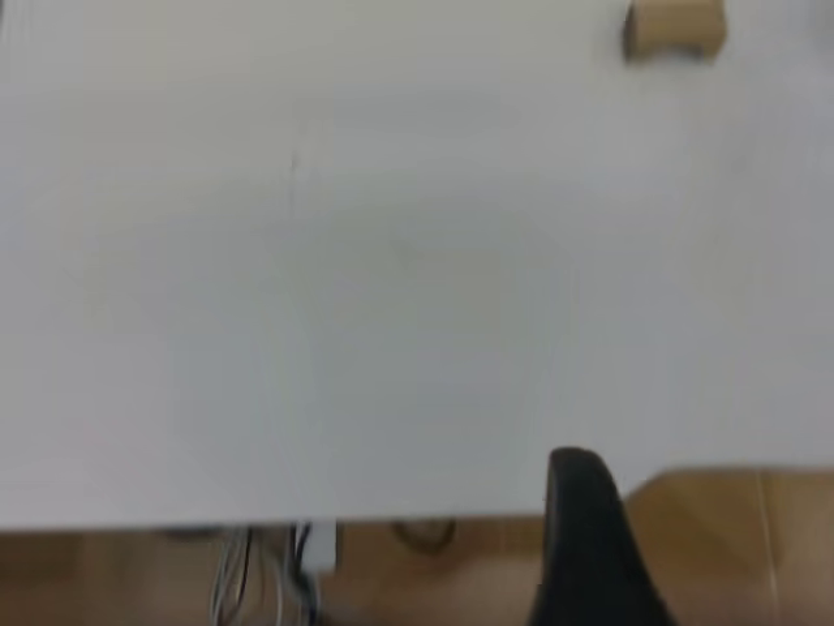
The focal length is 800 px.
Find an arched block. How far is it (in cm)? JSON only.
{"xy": [671, 25], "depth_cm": 49.4}
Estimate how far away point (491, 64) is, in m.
0.520
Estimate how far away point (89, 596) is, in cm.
111.7
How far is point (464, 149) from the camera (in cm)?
50.3
